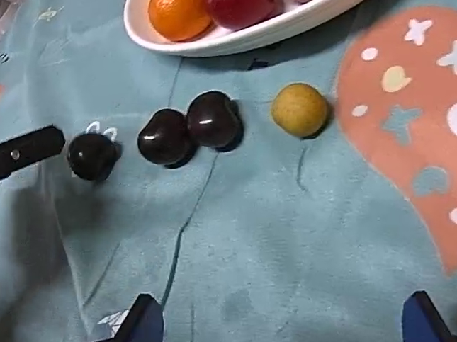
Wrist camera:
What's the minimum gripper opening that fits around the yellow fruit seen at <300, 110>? 3 cm
